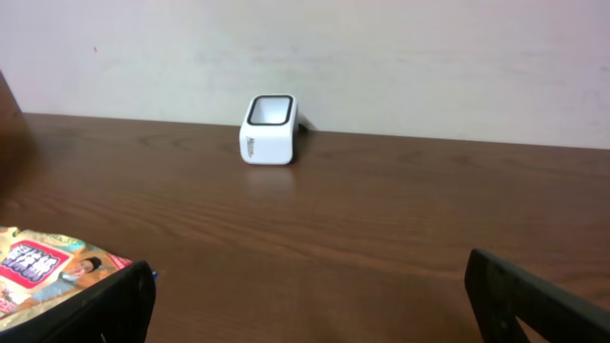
Measured from the fingertips, the snack bag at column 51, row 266 is 31.7 centimetres away.
